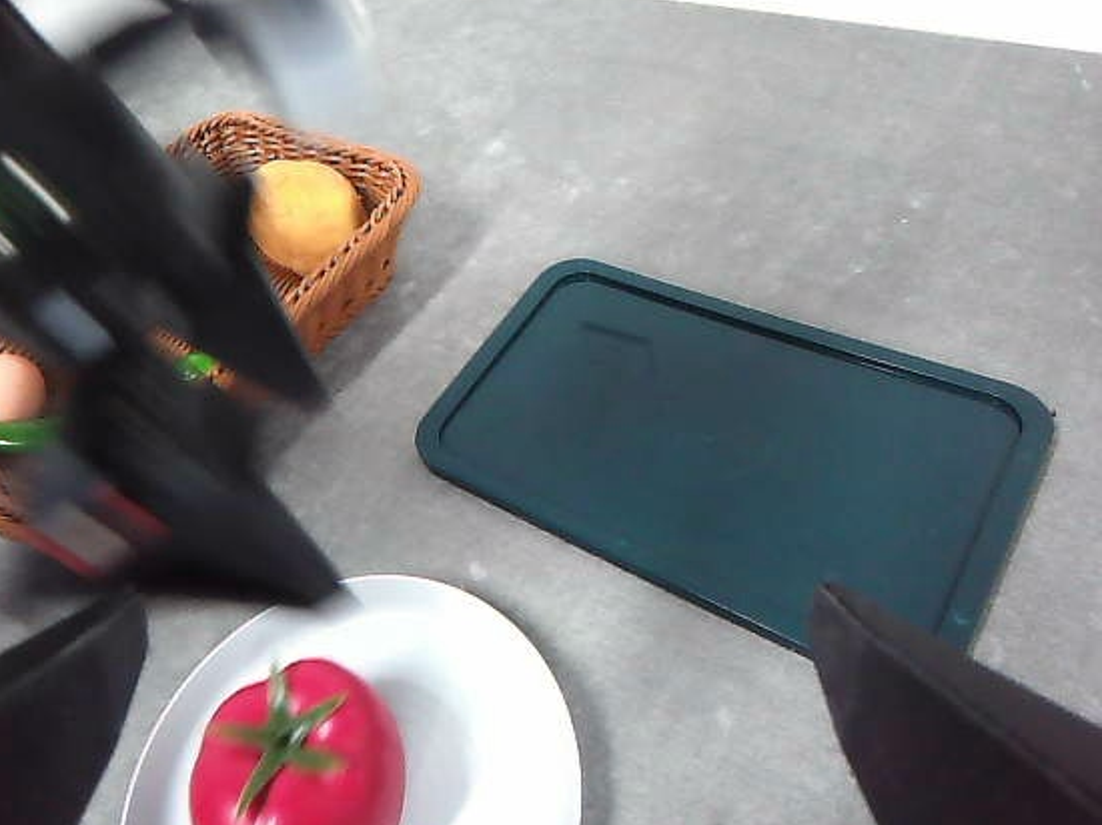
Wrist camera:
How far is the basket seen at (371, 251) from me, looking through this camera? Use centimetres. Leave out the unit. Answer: 49.0
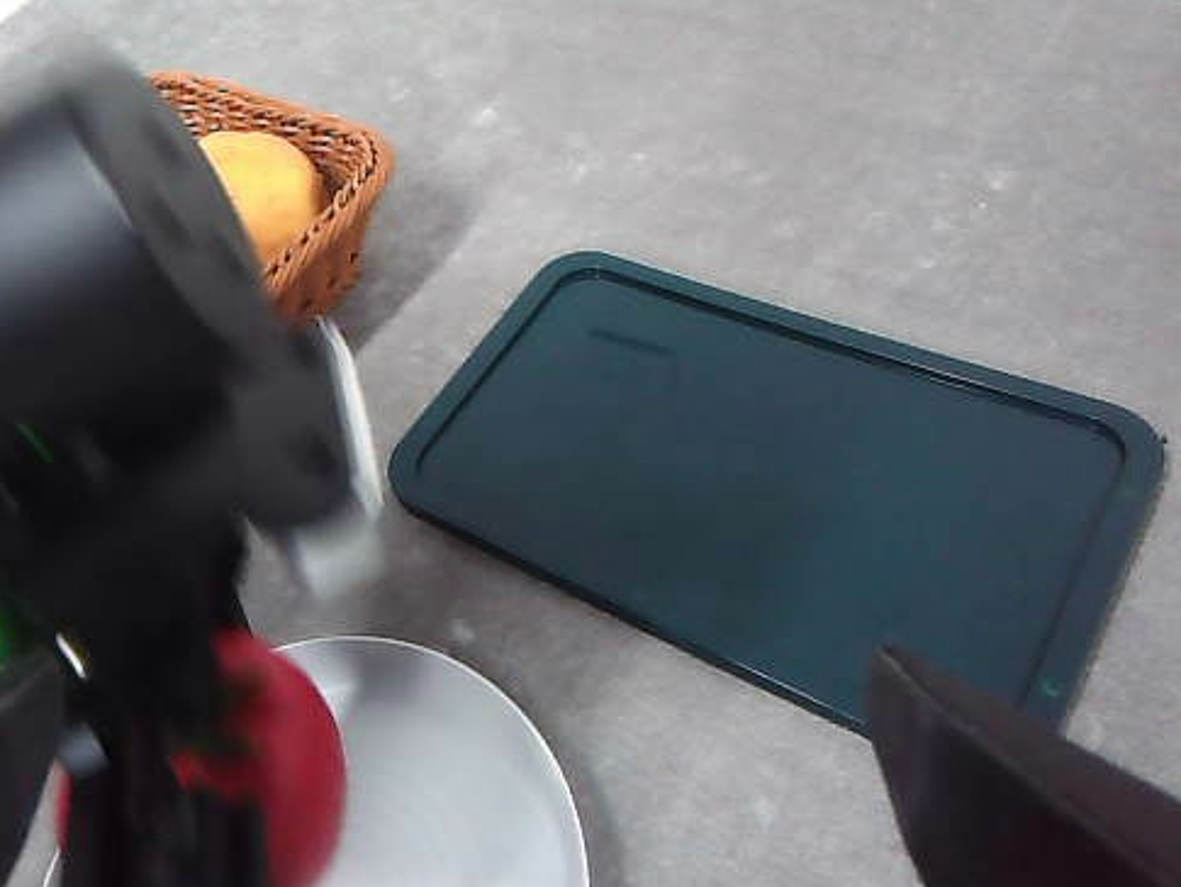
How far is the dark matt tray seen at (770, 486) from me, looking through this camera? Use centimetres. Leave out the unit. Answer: 42.6
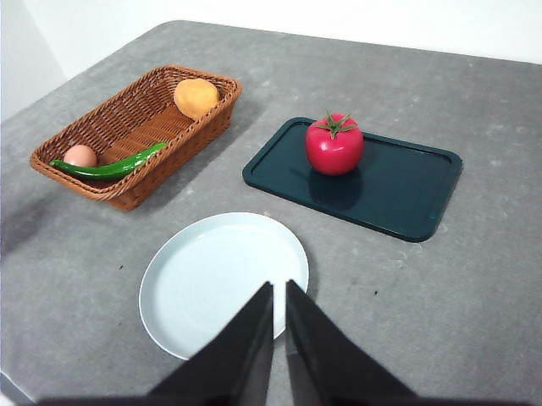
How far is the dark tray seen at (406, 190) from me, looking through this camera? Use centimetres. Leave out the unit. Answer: 48.2
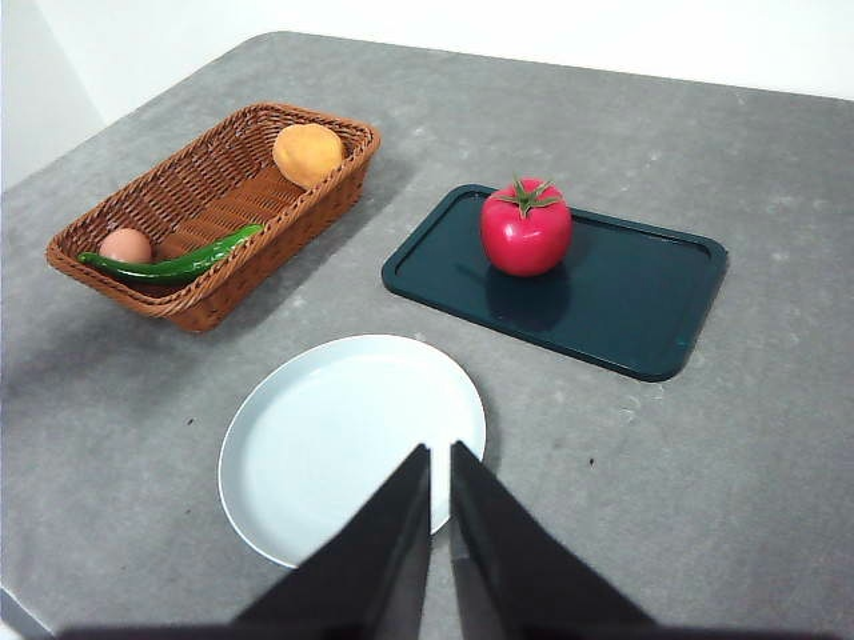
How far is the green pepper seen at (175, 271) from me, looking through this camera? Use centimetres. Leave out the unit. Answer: 52.8
